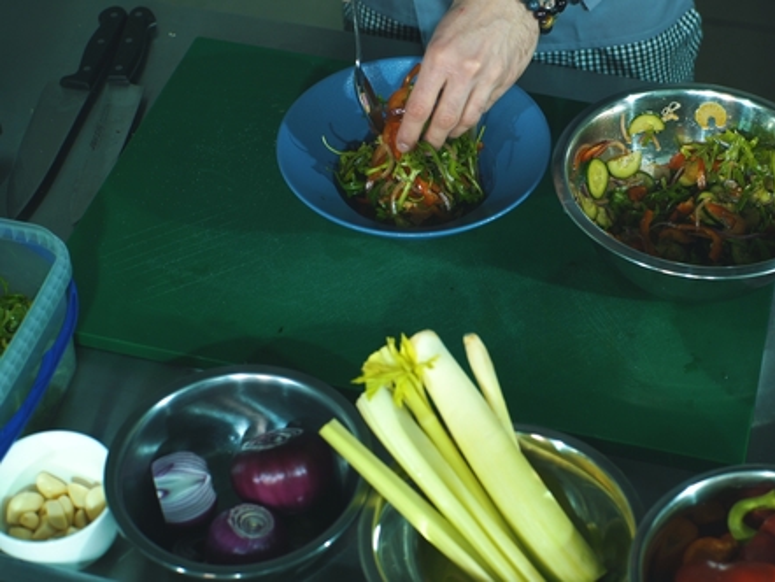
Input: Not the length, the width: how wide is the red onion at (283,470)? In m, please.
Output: 0.08
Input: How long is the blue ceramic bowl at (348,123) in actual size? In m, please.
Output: 0.24
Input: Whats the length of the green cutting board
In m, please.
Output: 0.57
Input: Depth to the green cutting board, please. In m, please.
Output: 1.37
